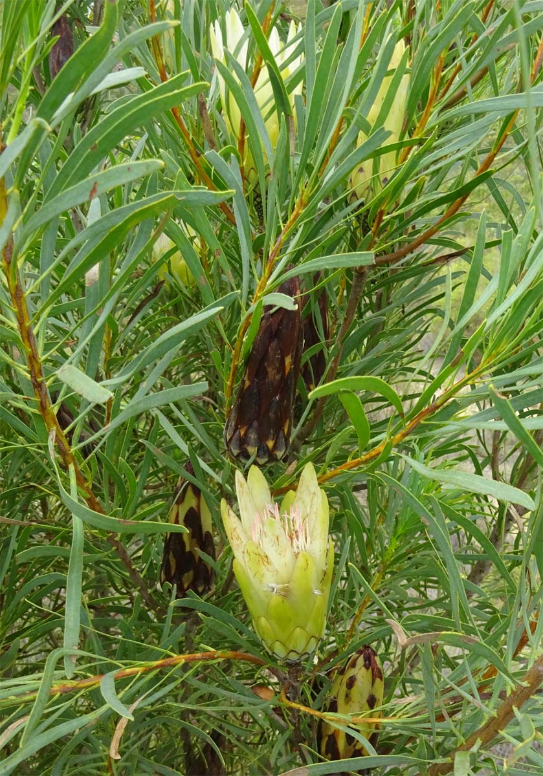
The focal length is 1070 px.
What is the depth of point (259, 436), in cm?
57.0
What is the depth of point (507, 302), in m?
0.521
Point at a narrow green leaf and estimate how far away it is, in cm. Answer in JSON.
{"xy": [473, 482], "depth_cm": 48.2}
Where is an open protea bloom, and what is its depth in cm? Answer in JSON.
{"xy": [283, 561], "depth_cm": 53.7}
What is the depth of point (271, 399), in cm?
56.3
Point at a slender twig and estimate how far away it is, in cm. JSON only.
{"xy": [277, 248], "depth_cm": 54.5}
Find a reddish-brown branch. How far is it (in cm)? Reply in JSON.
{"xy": [144, 670], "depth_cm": 56.8}
